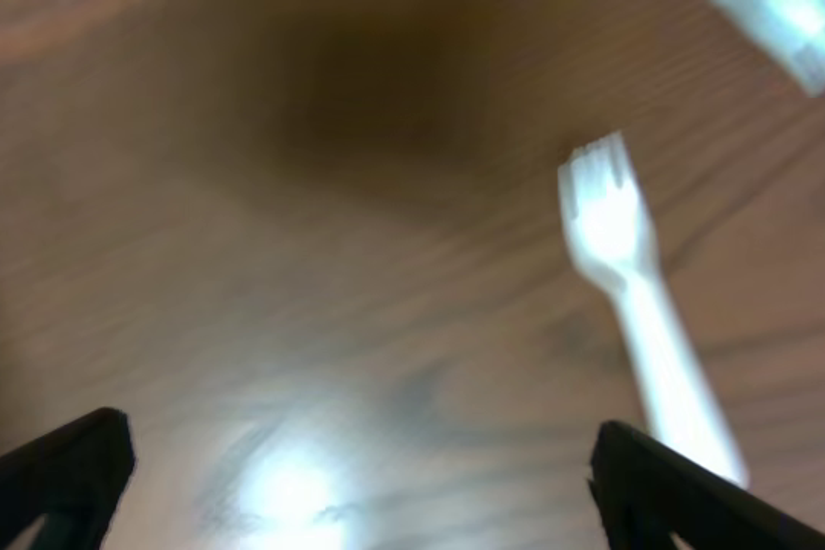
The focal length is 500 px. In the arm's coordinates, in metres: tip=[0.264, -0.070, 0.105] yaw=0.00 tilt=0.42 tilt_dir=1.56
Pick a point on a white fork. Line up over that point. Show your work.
White fork: pixel (622, 260)
Where the gripper would land: (357, 351)
Gap right in the picture: about 0.113 m
Gap up in the picture: about 0.040 m
Picture right, in the arm's axes = (cos(yaw), sin(yaw)) = (cos(0.00), sin(0.00)) = (1.000, 0.000)
Picture up, in the arm's axes = (-sin(yaw), cos(yaw)) = (0.000, 1.000)
Move = gap right * picture right + gap up * picture up = 0.113 * (1.000, 0.000) + 0.040 * (0.000, 1.000) = (0.113, 0.040) m
New position = tip + move = (0.264, -0.070) + (0.113, 0.040) = (0.377, -0.030) m
Length of the move = sqrt(0.113^2 + 0.040^2) = 0.120 m
Lined up already (within 0.02 m)? 0.120 >= 0.02, so no
